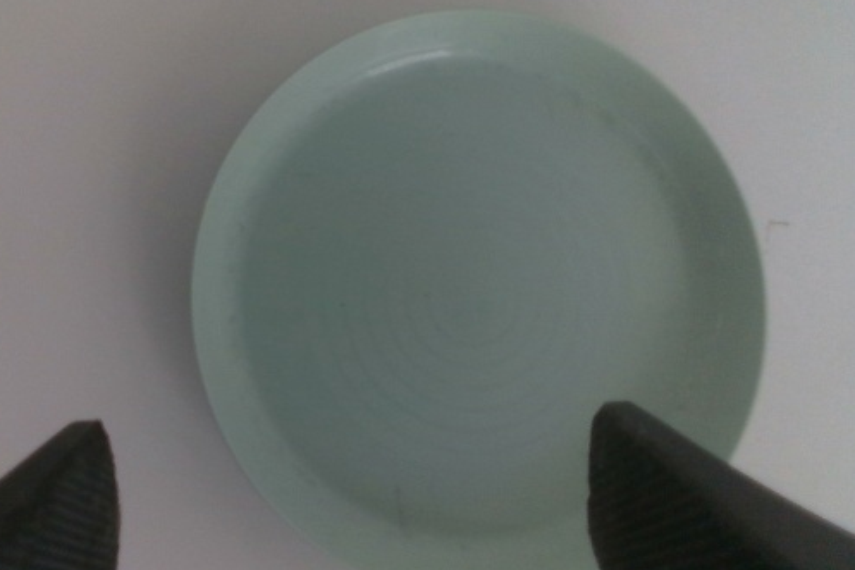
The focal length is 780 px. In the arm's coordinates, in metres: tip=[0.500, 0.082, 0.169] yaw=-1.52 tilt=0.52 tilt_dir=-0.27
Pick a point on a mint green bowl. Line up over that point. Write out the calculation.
Mint green bowl: at (480, 274)
Going straight down, the gripper lands at: (273, 422)
Error right in the image ≈ 0.074 m
Error up in the image ≈ 0.048 m
Image right, in the arm's axes = (cos(yaw), sin(yaw)) = (cos(-1.52), sin(-1.52)) = (0.051, -0.999)
Image up, in the arm's axes = (-sin(yaw), cos(yaw)) = (0.999, 0.051)
Move = error right · image right + error up · image up = 0.074 · (0.051, -0.999) + 0.048 · (0.999, 0.051) = (0.052, -0.071) m
New position = tip + move = (0.500, 0.082) + (0.052, -0.071) = (0.552, 0.011) m
Length of the move = √(0.052² + (-0.071)²) = 0.088 m
Already lined up (within 0.02 m)? 0.088 ≥ 0.02, so no
